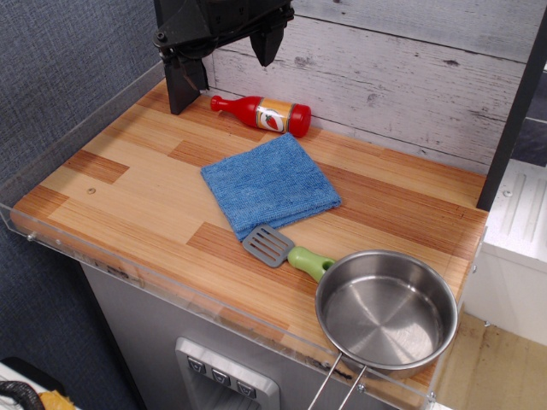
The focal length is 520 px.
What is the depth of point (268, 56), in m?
0.411
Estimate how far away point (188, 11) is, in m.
0.361
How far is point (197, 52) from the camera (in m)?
0.373
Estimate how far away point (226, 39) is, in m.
0.378
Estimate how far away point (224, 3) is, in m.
0.315
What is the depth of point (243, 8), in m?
0.341
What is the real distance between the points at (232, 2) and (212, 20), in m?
0.028
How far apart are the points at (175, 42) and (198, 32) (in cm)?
1.7
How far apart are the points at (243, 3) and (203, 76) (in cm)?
7.3
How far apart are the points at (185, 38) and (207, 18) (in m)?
0.021
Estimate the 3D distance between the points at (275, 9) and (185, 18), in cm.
6.5
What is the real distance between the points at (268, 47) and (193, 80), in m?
0.063
